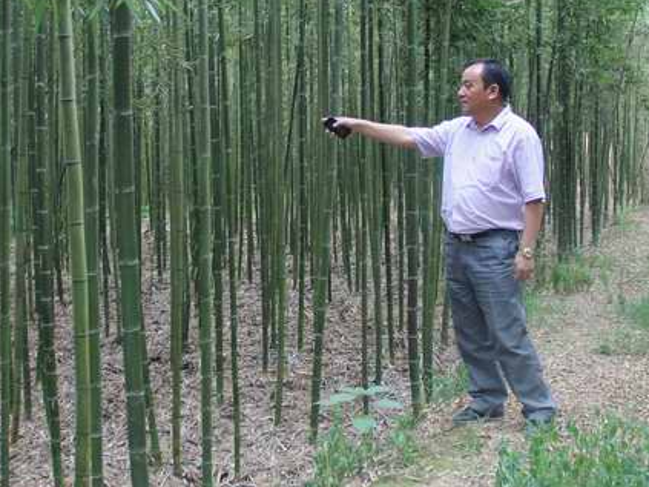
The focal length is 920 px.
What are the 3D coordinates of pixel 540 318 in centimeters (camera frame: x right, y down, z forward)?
(140, 48, 613)

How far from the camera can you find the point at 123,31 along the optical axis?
2.25 metres

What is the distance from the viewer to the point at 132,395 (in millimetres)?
2497

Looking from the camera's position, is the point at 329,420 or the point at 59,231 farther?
the point at 59,231

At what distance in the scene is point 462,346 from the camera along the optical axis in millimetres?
3626

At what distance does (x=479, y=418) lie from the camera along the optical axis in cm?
368

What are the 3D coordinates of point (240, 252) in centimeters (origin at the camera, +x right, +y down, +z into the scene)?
(-59, 6, 642)

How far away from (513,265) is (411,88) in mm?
1137

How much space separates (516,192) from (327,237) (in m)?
0.81

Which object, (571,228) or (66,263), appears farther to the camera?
(571,228)

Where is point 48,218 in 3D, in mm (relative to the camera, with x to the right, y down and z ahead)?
(-1062, -94, 3481)

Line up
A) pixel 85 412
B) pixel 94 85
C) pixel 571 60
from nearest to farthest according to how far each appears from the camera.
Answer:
pixel 85 412
pixel 94 85
pixel 571 60

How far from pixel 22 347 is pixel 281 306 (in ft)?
3.98

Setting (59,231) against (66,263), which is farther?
(66,263)

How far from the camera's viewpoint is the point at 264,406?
467 centimetres

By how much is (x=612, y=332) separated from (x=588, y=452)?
2.68 meters

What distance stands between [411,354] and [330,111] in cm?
108

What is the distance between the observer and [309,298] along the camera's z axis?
650 centimetres

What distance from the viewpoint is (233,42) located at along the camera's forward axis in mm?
6570

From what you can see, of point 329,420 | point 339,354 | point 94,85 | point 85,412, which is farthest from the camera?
point 339,354

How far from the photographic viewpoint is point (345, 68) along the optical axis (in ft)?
26.1

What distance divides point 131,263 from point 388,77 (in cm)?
445

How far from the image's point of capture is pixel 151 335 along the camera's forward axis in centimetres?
575
